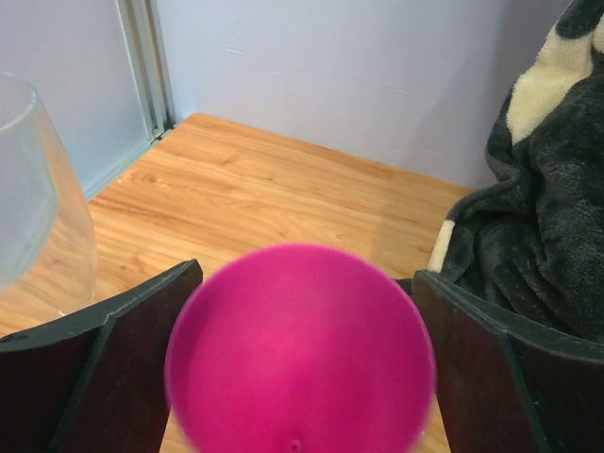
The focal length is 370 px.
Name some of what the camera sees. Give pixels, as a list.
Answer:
- clear glass (33, 208)
- pink glass (302, 349)

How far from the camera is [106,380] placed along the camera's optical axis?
8.3 cm

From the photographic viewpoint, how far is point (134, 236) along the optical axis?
1.158 ft

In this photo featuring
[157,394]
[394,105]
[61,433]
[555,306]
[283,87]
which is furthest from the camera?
[283,87]

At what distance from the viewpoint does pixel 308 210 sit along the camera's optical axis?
0.401 meters

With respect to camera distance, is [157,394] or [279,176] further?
[279,176]

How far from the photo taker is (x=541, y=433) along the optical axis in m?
0.070

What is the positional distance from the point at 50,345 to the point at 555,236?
0.212m

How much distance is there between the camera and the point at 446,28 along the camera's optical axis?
0.358 meters

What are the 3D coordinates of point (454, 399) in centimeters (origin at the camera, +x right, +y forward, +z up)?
(4.4, 10.9, -5.1)

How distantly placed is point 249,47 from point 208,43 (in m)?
0.056

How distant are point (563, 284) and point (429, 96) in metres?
0.287

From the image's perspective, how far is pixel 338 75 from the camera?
424 millimetres

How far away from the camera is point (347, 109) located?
1.466ft

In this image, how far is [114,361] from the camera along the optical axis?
0.284ft

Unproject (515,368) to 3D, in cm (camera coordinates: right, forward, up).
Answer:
(4.4, 7.8, -3.0)

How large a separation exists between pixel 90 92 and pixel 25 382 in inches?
17.37

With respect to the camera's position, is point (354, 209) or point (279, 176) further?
point (279, 176)
